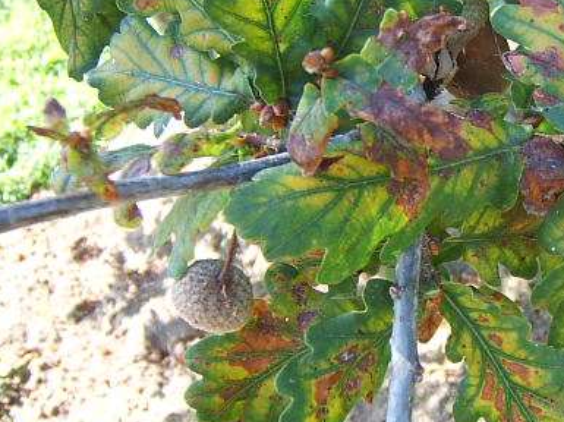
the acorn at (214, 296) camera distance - 30.3 cm
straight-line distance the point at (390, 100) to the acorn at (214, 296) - 9.3 cm
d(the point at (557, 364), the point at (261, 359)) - 7.6 cm
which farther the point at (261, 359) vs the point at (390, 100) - the point at (261, 359)
